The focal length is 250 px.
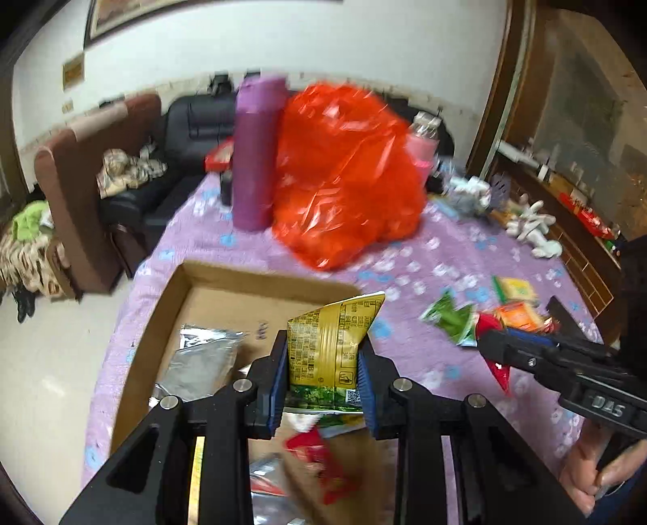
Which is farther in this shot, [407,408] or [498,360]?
[498,360]

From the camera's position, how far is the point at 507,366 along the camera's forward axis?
0.379 feet

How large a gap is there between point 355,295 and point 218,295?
0.155 m

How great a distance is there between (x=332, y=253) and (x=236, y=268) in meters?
0.120

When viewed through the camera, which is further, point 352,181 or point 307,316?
point 352,181

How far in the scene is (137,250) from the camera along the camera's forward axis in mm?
1007

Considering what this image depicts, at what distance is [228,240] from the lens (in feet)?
1.094

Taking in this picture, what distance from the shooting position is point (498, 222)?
51.5 centimetres

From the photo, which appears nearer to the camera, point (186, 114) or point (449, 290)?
point (449, 290)

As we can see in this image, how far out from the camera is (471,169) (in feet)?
4.789

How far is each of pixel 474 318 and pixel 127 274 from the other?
1.568 meters

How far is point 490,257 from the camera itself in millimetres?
402

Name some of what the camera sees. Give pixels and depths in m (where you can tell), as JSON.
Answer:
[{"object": "brown armchair", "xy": [81, 190]}, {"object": "purple flask", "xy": [255, 150], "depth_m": 0.288}, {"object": "yellow-green snack packet", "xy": [328, 343], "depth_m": 0.102}, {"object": "big red plastic bag", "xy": [344, 174], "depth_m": 0.287}, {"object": "open cardboard box", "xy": [259, 279], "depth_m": 0.259}]

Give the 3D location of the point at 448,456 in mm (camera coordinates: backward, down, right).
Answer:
(-169, 181, 122)

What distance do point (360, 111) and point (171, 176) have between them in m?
1.244

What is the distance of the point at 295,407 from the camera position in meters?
0.099

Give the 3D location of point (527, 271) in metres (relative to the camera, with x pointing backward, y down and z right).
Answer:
(-0.394, -0.002, 0.429)

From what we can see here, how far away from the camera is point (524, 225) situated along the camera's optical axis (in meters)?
0.452
